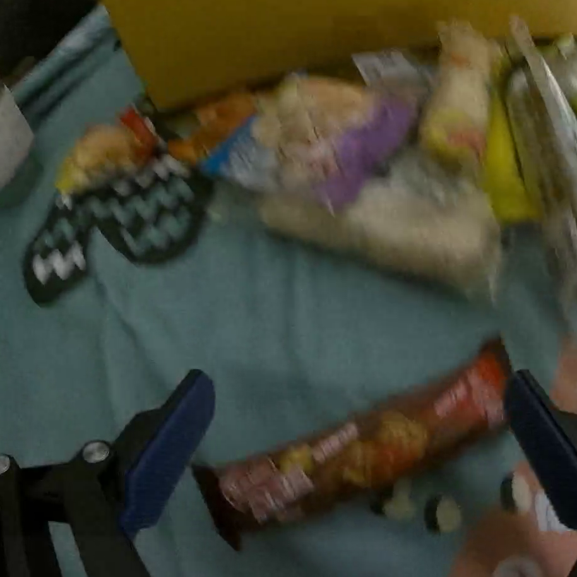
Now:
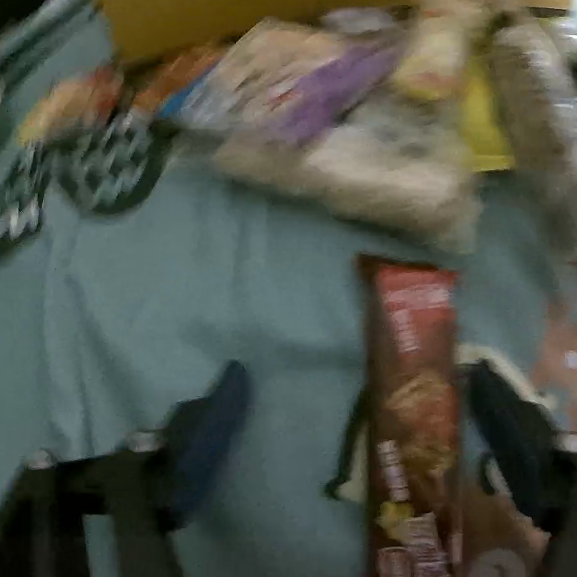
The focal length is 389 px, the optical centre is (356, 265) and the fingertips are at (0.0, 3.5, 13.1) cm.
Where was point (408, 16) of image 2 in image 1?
[429, 62]
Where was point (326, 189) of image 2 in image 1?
[364, 244]
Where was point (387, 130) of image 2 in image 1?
[418, 190]
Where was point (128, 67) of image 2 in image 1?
[158, 111]
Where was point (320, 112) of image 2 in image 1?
[356, 172]
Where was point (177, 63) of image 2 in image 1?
[211, 117]
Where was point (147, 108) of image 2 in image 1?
[187, 161]
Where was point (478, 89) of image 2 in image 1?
[497, 134]
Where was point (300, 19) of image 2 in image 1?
[327, 69]
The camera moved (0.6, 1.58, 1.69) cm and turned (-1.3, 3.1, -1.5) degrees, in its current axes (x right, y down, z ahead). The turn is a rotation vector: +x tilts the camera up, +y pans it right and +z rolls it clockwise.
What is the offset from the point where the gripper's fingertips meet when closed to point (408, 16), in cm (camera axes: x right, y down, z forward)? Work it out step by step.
In image 1: (429, 62)
Lens distortion: too large to triangulate
Depth ~ 21.2 cm
Right of the camera ~ 3.4 cm
Down from the camera ~ -16.1 cm
Offset = (right, down, depth) - fingertips = (3.4, -16.1, 21.2) - (0.0, 3.5, 13.1) = (3.4, -19.6, 8.1) cm
Between the fingers? no
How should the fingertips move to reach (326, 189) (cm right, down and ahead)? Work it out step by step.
In image 1: (364, 244)
Lens distortion: small
Corrected for the turn = (364, 244) rotated by (1.3, -3.1, 1.5) degrees = (344, 235)
Shift in y = 235 - 189 = 46 px
Pixels from centre = 235 - 265 = -30 px
Depth = (focal length * move down - pixels from centre * move ahead) / shift = (389 * 1.58 - (-30) * 1.69) / 46 = (614.62 - (-50.7)) / 46 = 665.32 / 46 = 14.5 cm
Right of the camera = (x - centre x) * depth / focal length = (326 - 356) * 14.5 / 389 = -1.1 cm
Down from the camera = (y - centre y) * depth / focal length = (189 - 265) * 14.5 / 389 = -2.8 cm
Offset = (right, down, depth) - fingertips = (-1.1, -2.8, 14.5) - (0.0, 3.5, 13.1) = (-1.1, -6.3, 1.4) cm
Between the fingers? no
